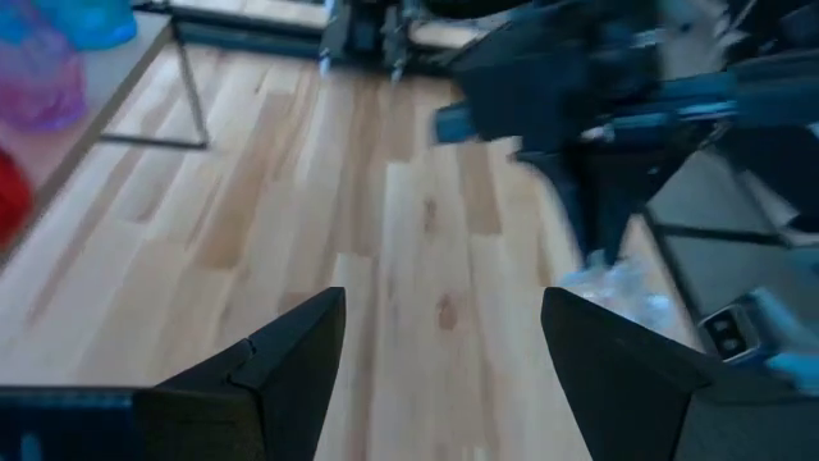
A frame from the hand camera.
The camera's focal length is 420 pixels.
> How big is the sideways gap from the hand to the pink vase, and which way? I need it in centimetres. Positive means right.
-21.9
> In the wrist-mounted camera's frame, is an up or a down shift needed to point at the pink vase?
up
